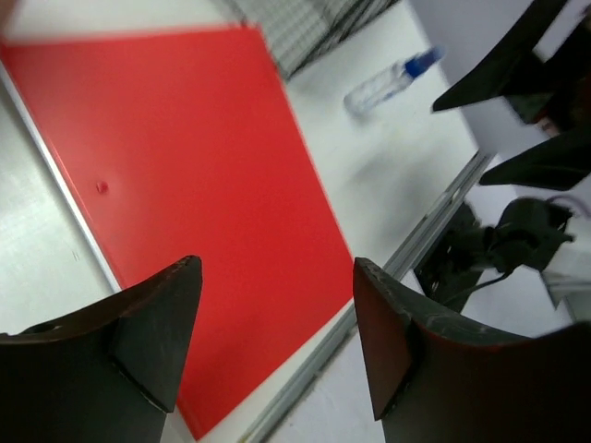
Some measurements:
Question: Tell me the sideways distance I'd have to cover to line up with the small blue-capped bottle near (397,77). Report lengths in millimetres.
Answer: right: 126

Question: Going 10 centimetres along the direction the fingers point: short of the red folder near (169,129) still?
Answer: Yes

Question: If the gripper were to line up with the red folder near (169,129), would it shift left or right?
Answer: left

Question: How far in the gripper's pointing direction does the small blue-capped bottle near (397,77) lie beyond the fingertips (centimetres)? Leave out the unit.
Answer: 30.6

